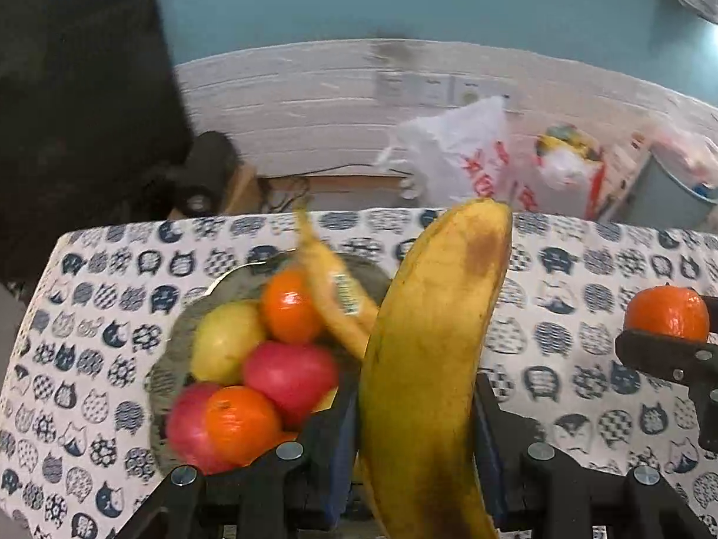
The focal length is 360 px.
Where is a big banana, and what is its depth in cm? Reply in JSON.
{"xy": [438, 381], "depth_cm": 9.8}
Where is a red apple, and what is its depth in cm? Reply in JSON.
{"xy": [291, 381], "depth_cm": 21.8}
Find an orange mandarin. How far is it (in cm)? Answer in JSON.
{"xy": [241, 425], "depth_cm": 17.9}
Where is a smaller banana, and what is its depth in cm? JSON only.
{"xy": [332, 293], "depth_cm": 23.9}
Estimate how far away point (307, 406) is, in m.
0.22
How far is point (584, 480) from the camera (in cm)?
6.5
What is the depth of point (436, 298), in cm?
10.5
